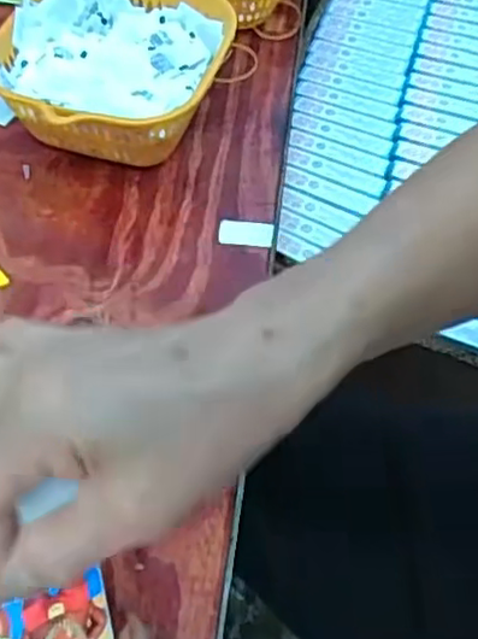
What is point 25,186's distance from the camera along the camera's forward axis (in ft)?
1.49

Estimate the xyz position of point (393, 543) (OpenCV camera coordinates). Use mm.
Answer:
(96, 138, 493)

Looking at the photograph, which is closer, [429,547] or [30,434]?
[30,434]

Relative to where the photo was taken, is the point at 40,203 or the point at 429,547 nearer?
the point at 40,203

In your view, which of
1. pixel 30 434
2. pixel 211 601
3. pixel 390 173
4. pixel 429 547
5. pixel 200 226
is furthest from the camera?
pixel 390 173

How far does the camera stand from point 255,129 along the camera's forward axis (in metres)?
0.49

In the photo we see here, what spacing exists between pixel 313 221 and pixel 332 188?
39mm

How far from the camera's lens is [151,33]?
481 millimetres

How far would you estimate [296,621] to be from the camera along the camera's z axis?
49.0cm

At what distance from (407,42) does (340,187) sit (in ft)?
0.66

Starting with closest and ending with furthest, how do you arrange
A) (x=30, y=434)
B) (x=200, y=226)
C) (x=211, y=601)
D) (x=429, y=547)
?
(x=30, y=434) → (x=211, y=601) → (x=200, y=226) → (x=429, y=547)

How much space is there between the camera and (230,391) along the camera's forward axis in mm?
234

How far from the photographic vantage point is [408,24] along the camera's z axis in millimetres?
716

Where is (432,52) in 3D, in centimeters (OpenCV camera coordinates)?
(18.0, -24.9, 69.2)

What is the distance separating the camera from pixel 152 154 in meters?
0.44

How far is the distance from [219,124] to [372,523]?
0.27 meters

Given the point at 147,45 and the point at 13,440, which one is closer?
the point at 13,440

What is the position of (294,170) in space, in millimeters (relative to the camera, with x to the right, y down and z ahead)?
(45, -122, 608)

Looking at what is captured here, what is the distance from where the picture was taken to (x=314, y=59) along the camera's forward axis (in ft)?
2.24

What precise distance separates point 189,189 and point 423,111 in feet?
0.95

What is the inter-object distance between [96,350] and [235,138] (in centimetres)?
27.4

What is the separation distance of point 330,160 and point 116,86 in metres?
0.22

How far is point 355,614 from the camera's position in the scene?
19.22 inches
